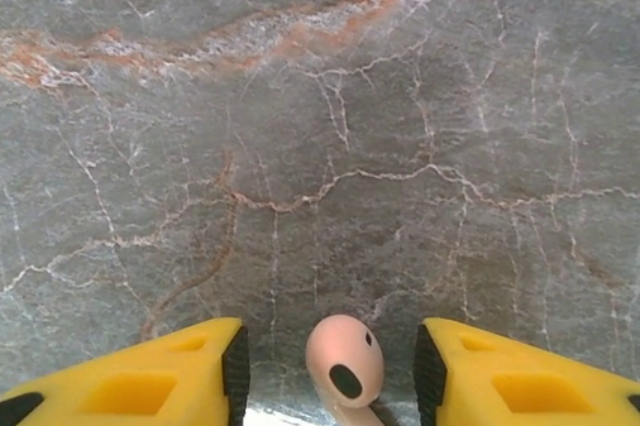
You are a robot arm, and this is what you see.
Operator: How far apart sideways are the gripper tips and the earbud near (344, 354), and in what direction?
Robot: 0.002 m right
